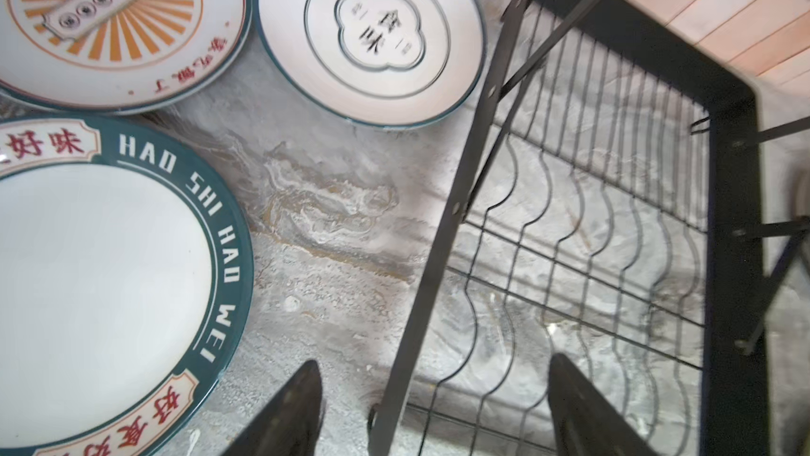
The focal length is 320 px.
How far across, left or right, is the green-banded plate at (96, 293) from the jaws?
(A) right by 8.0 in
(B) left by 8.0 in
B
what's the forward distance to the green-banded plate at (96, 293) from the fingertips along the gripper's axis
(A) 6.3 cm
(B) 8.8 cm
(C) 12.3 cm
B
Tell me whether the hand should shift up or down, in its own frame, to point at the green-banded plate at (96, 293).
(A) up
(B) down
B
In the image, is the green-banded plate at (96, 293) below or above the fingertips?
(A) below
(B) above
B
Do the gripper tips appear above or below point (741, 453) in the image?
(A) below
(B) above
B
